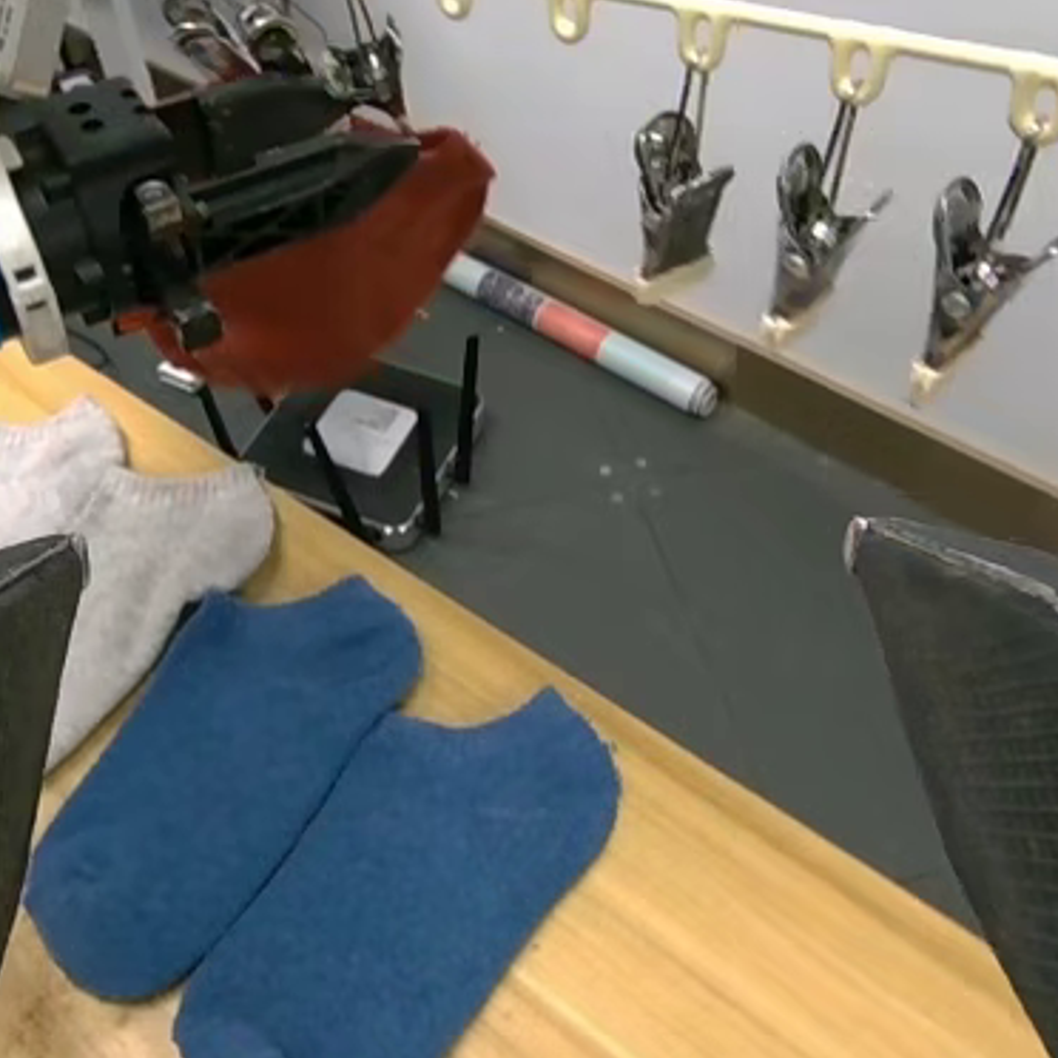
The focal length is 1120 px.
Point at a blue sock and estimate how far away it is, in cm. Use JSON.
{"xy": [450, 834], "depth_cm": 36.4}
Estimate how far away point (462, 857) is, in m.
0.359
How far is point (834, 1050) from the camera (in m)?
0.321
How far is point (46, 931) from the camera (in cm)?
35.2
